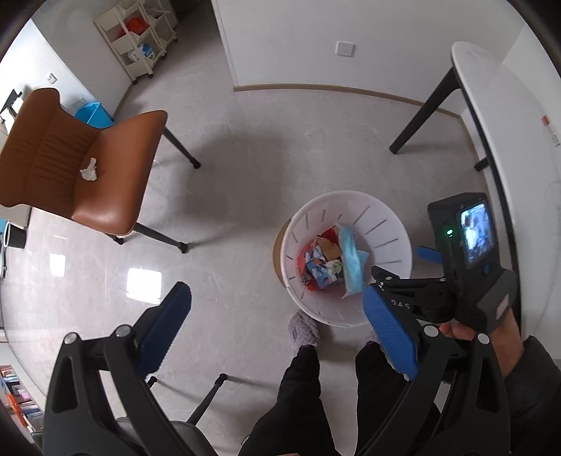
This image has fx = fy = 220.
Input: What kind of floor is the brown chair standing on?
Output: A shiny grey floor
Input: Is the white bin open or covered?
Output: Open
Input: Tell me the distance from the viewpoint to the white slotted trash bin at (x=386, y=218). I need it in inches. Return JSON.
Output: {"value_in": 16.1}
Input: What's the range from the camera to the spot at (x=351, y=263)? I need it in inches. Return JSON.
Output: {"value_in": 18.5}
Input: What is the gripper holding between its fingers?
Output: Nothing
